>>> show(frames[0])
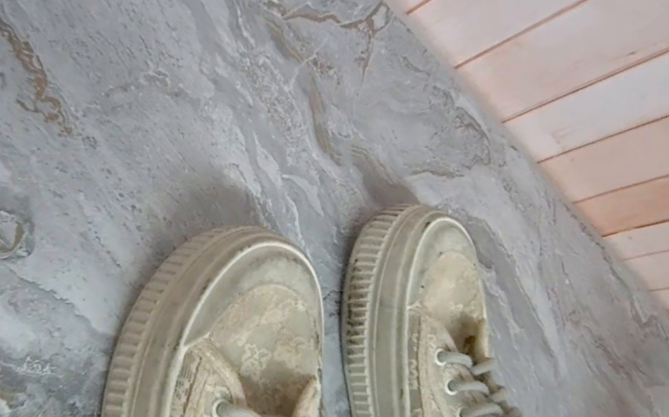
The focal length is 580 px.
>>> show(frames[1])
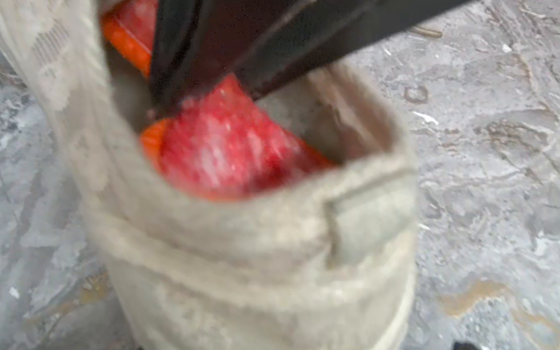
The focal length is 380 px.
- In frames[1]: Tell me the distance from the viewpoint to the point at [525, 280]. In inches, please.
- 6.0 inches
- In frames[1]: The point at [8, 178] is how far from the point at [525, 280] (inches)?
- 7.8 inches
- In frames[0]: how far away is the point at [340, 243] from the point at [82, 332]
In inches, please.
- 7.1 inches
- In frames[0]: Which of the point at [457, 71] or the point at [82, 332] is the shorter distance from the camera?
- the point at [82, 332]
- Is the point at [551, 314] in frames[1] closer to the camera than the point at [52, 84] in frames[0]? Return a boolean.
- true
